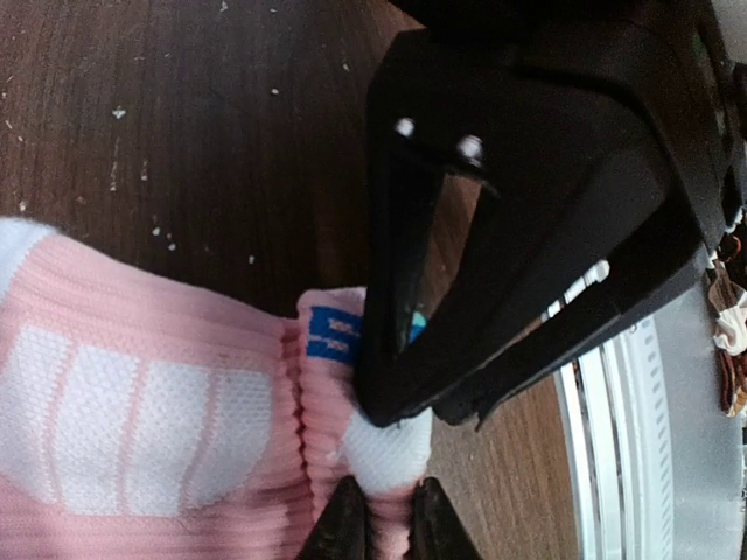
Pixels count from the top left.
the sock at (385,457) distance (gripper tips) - 19 millimeters
